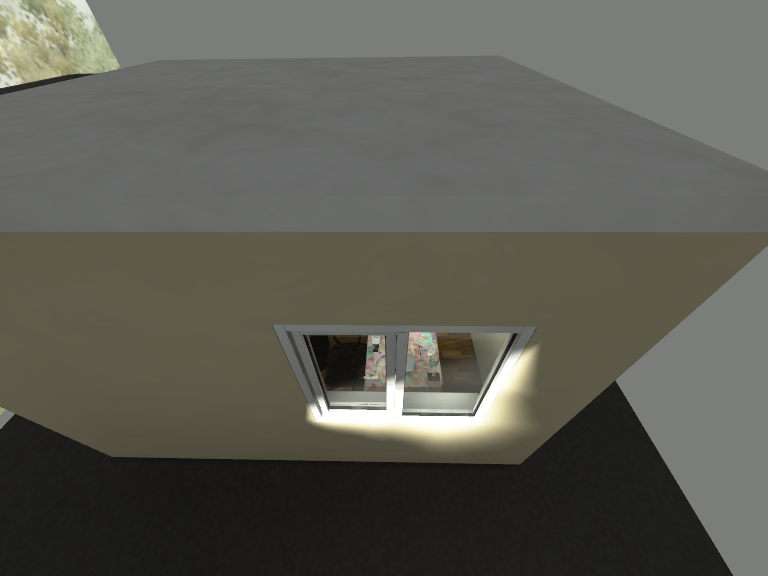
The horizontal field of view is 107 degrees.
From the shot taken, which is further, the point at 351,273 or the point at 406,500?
the point at 406,500

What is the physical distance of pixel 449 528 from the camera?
2.311 m

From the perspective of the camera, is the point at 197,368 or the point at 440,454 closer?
the point at 197,368

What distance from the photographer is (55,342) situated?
1.367 metres

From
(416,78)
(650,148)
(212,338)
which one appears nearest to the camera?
(650,148)

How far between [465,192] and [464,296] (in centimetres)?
41.5

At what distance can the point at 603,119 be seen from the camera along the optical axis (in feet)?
4.386

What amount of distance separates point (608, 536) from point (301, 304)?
305.9 cm

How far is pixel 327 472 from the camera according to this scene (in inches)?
102.41

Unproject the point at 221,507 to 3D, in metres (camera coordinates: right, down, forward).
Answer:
(-1.382, 1.867, 2.427)

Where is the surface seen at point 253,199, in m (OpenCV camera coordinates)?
(-0.379, -0.257, 0.828)

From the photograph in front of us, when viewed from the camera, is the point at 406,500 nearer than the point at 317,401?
No

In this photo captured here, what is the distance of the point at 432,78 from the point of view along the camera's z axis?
2172 mm

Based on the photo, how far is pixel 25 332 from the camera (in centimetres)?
131.4

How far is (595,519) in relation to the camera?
234.1 centimetres

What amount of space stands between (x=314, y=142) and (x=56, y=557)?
3.665 m

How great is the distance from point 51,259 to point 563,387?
2.332 meters

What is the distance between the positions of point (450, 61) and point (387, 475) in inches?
158.20

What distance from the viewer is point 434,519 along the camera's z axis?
7.720 ft

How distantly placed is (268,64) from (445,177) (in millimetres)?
3031

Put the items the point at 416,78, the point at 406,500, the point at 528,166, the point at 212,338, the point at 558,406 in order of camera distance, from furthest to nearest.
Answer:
1. the point at 406,500
2. the point at 416,78
3. the point at 558,406
4. the point at 212,338
5. the point at 528,166

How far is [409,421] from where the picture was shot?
6.435ft

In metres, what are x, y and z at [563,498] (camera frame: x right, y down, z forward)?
(1.537, 1.802, 2.443)
